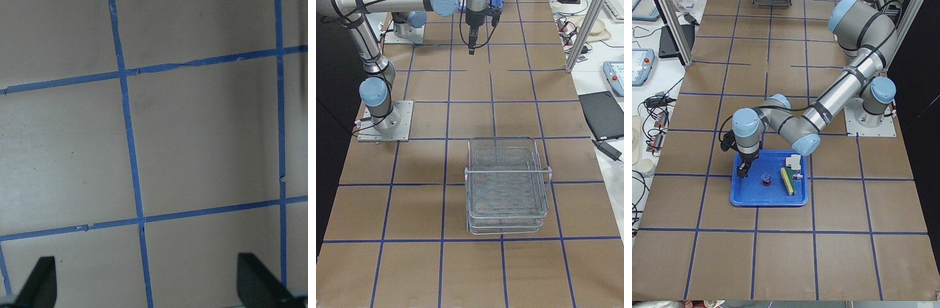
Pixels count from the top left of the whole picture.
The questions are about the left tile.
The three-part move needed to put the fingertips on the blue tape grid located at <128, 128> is 0.4 cm left, 6.3 cm up and 31.7 cm forward.
